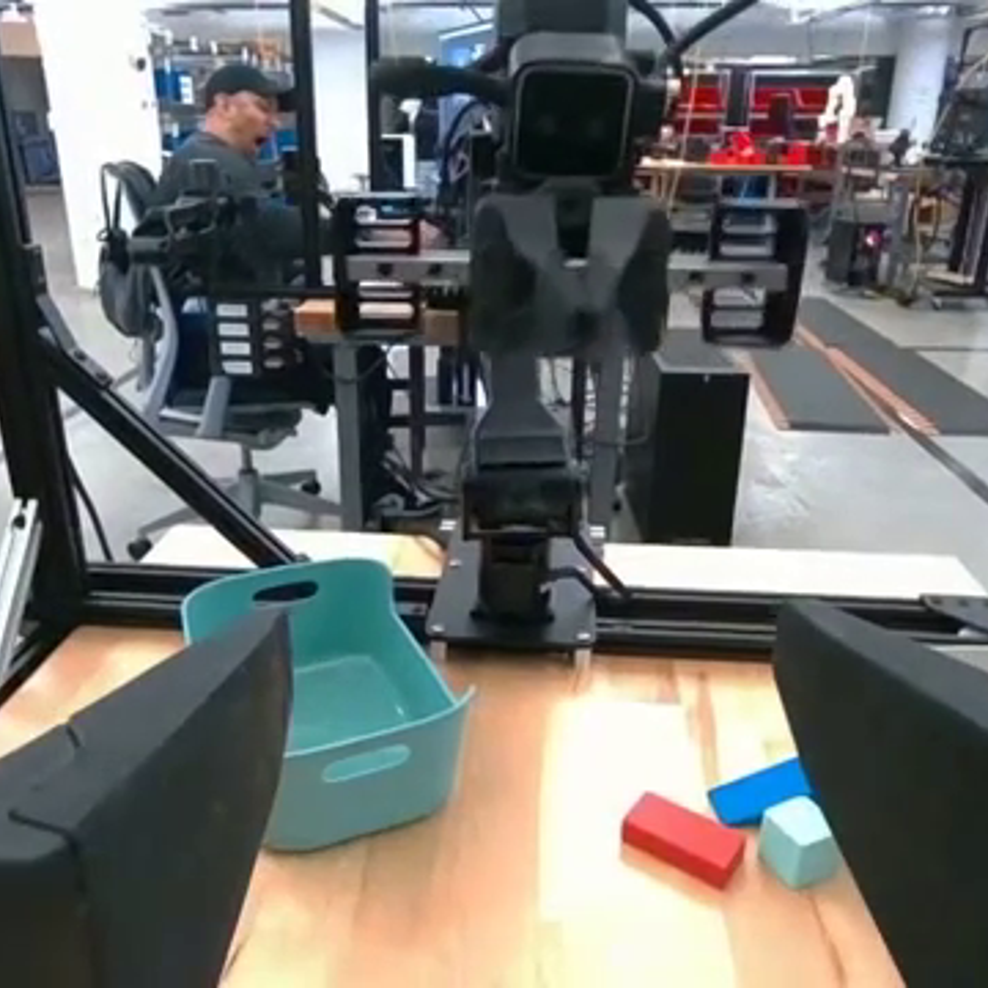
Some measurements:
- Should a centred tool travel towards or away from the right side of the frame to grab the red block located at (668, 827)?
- Towards
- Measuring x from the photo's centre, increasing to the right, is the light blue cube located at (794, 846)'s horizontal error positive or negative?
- Positive
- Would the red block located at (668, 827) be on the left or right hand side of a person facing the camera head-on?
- Left
